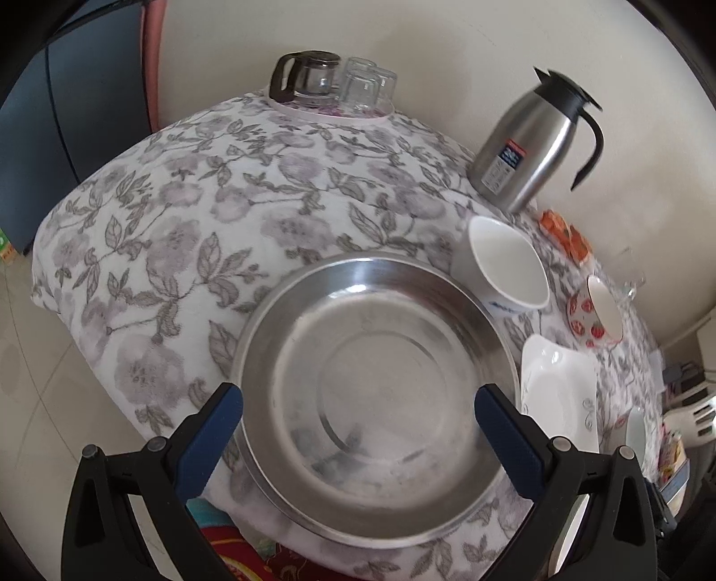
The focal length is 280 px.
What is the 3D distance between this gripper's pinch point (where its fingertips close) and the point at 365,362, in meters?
0.094

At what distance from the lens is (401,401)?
216mm

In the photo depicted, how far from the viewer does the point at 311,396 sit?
20.0 cm

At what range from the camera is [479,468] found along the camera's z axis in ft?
0.615

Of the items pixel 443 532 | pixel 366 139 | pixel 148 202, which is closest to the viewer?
pixel 443 532

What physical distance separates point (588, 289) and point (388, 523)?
37.5cm

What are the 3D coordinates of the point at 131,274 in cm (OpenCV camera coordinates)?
(-21.8, -3.2, 19.8)

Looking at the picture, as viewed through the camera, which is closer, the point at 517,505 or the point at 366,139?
the point at 517,505

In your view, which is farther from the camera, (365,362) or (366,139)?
(366,139)

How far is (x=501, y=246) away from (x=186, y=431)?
1.104 feet

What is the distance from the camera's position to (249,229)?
10.03 inches

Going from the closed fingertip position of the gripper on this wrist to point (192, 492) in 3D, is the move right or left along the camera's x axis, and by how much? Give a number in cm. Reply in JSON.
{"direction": "left", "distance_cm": 4.9}

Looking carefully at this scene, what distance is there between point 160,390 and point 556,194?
76.1 cm

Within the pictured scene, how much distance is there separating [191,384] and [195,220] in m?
0.170

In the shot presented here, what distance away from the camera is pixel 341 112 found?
0.411 meters

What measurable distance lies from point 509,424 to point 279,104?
54.3 centimetres

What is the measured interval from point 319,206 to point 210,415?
262 millimetres

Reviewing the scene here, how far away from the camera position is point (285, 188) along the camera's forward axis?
0.965ft

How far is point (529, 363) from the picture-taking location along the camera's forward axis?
0.242 metres

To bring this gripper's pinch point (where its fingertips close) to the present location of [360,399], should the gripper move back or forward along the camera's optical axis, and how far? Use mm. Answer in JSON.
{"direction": "forward", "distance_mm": 78}

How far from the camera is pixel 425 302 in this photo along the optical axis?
25.8cm

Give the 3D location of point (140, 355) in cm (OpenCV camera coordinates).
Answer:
(-17.9, 3.9, 17.2)

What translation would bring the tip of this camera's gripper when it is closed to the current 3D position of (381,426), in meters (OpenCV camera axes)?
(0.020, 0.059, 0.072)

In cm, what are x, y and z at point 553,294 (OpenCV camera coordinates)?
(30.0, -2.0, 34.2)

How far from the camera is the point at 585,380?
0.258 metres

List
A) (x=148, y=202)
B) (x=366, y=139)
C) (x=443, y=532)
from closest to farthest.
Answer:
(x=443, y=532)
(x=148, y=202)
(x=366, y=139)

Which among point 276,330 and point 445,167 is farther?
point 445,167
